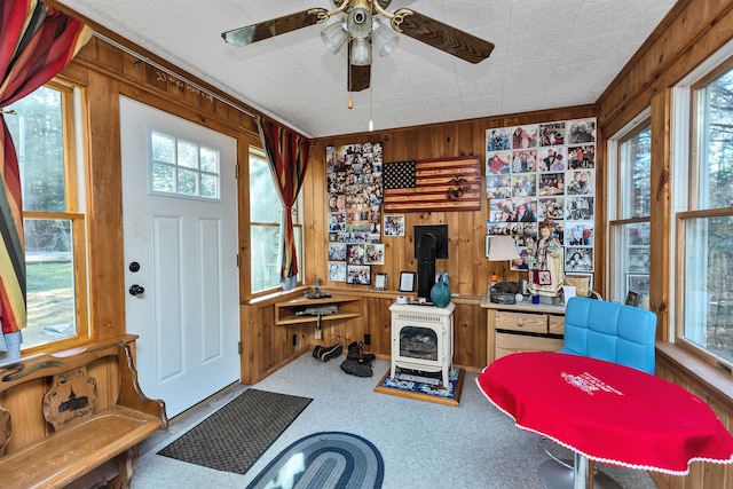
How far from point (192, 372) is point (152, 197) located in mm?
1343

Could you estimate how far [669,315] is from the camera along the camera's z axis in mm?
1876

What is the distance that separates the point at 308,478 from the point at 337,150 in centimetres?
319

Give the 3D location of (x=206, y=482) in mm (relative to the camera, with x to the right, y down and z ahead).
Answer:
(-877, 1308, 1789)

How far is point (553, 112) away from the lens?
3.10 meters

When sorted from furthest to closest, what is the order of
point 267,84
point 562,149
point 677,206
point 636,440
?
point 562,149 > point 267,84 > point 677,206 > point 636,440

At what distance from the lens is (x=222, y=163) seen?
2.78 m

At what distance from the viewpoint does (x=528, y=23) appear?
1.81 metres

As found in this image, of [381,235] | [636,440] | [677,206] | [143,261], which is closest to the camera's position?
[636,440]

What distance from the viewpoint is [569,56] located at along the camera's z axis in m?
2.16

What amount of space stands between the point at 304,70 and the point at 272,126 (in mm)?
1051

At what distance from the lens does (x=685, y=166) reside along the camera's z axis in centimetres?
180

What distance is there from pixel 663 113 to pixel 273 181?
9.98 ft

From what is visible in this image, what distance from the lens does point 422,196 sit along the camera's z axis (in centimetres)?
354

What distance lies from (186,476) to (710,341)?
285 centimetres

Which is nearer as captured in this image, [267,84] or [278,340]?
[267,84]

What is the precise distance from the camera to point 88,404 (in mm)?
1794

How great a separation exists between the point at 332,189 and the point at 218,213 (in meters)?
1.48

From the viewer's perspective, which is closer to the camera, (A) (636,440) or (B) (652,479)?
(A) (636,440)

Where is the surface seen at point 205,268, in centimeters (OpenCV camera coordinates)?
(-129, 19, 261)

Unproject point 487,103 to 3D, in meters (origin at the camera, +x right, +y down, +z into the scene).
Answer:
(1.09, -1.27, 2.94)

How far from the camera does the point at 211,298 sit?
105 inches

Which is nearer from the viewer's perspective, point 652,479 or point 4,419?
point 4,419
